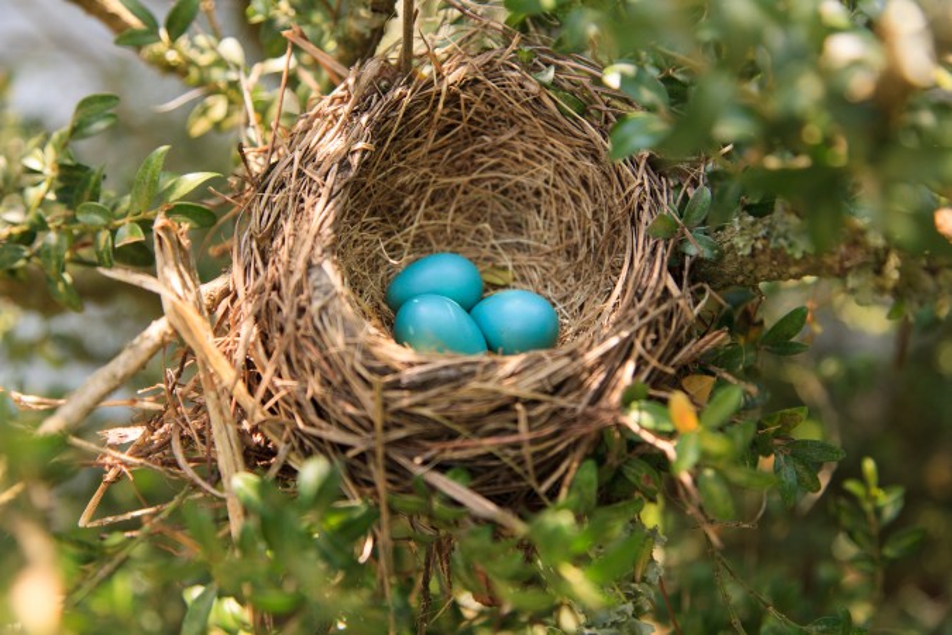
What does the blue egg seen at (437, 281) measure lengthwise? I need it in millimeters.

31 mm

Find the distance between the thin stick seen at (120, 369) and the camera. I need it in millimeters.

346 mm

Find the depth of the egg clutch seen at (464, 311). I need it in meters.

0.43 m

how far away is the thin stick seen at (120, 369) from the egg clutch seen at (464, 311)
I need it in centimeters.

12 cm

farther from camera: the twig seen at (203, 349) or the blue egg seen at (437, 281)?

the blue egg

